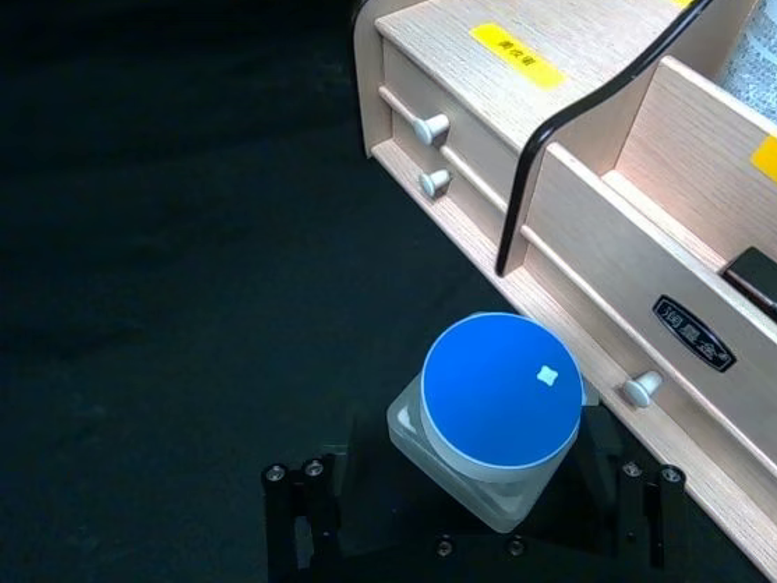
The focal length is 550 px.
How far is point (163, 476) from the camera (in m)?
0.21
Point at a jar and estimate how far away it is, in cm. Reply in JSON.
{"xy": [501, 417], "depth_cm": 17.6}
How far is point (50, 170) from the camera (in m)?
0.30
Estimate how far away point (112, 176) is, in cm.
29.7
